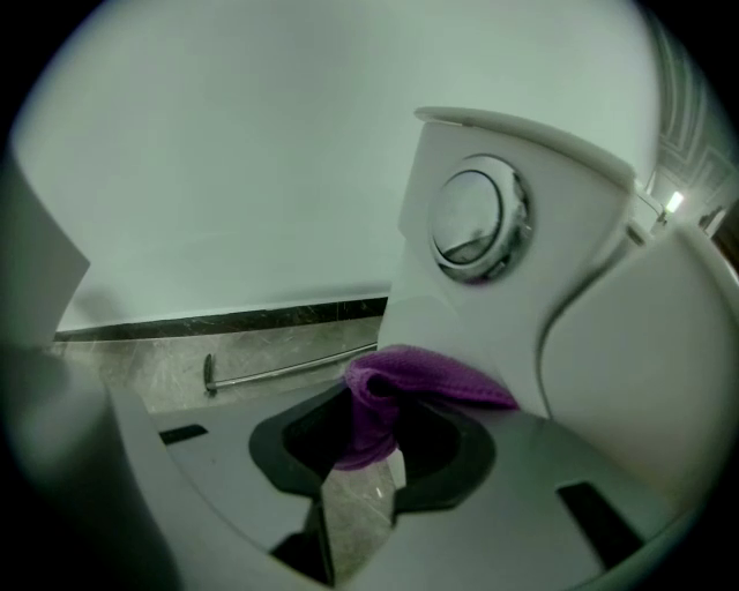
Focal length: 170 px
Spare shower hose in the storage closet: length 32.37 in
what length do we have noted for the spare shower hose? The spare shower hose is noted as 32.37 in long.
Tell me the distance from the viewpoint to the purple cloth located at [408, 375]. Give it in mm. Use a full sentence. Measured from the camera, the purple cloth located at [408, 375] is 89 millimeters away.
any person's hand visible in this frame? No, there's no person's hand in view.
Depth to the spot at [390, 192], please. Give it in mm. Use a full sentence. Measured from the camera, the spot at [390, 192] is 347 millimeters away.
How do the spot at [337, 318] and the spot at [303, 167] compare, which is closer to the camera? Use a full sentence. When the spot at [337, 318] and the spot at [303, 167] are compared by distance to the camera, the closer is the spot at [303, 167].
What's the distance from my viewpoint to the spot at [316, 290] (mm)? Use a full sentence. The spot at [316, 290] lies at roughly 484 millimeters from the camera.
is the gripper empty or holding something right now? Holding something
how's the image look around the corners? The corners go dark from the round fisheye vignette.
